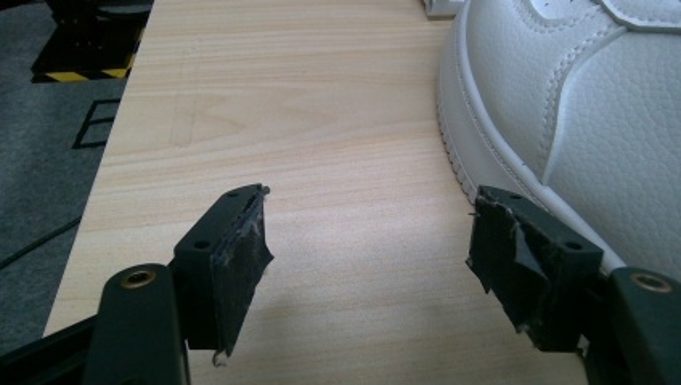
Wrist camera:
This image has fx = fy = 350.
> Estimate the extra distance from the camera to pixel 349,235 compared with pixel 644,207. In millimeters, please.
Pixel 349,235 is 44 mm farther back.
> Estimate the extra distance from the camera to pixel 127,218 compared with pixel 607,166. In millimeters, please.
Pixel 127,218 is 39 mm farther back.
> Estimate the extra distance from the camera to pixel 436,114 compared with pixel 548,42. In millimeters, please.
Pixel 436,114 is 56 mm farther back.
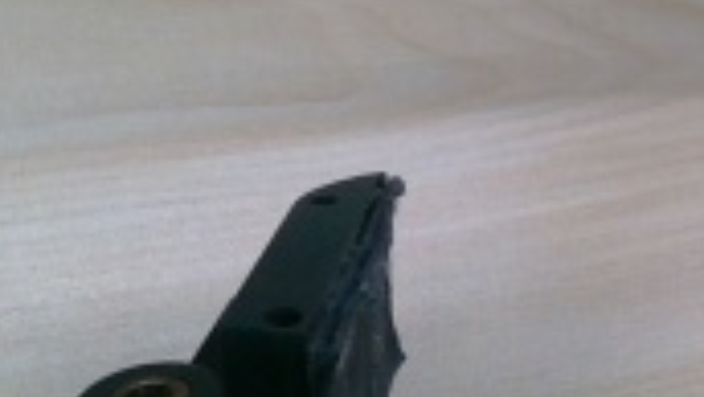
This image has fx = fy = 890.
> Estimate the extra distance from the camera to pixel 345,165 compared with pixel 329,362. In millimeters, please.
Pixel 345,165 is 94 mm farther back.
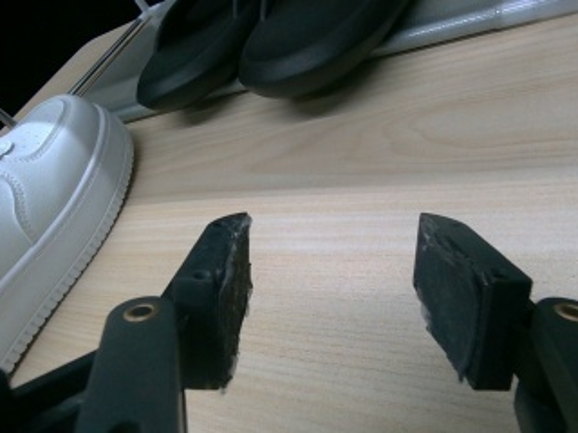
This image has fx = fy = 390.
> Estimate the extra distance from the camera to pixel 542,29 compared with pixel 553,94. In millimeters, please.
Pixel 542,29 is 25 mm farther back.
